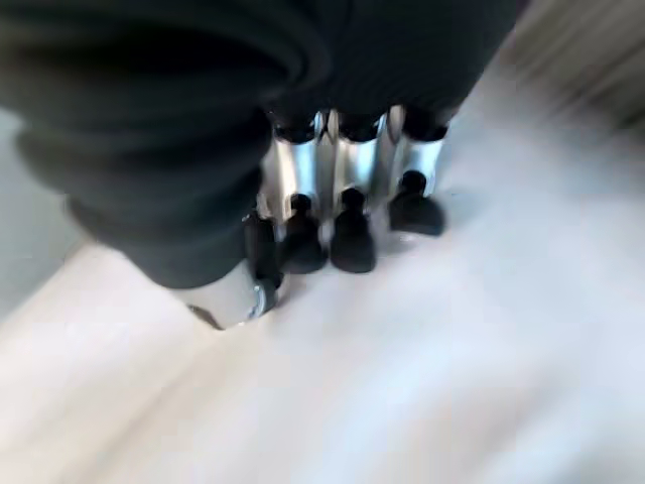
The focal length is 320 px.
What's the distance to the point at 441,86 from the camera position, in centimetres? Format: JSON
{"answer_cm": 7.2}

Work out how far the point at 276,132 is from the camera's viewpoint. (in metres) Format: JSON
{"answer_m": 0.123}

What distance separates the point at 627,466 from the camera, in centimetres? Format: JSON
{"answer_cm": 15.3}

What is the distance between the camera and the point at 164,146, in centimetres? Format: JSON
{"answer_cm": 5.3}

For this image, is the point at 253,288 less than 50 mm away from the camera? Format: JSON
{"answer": false}

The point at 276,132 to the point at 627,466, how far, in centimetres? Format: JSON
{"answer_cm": 23.1}

